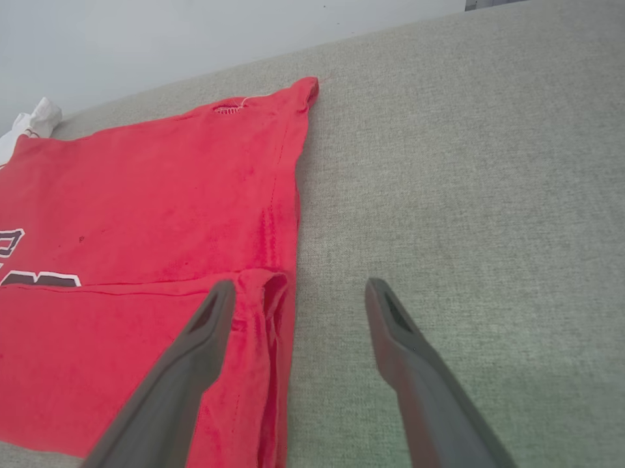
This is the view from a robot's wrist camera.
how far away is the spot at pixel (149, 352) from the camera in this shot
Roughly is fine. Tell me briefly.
Close to 6 inches.
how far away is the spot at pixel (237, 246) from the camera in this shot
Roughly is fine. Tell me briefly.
Close to 7 inches.
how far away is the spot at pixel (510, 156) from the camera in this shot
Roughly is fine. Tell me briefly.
Close to 7 inches.
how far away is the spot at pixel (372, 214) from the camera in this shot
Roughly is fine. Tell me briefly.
Close to 7 inches.
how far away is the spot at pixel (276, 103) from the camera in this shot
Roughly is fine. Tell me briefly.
Close to 10 inches.
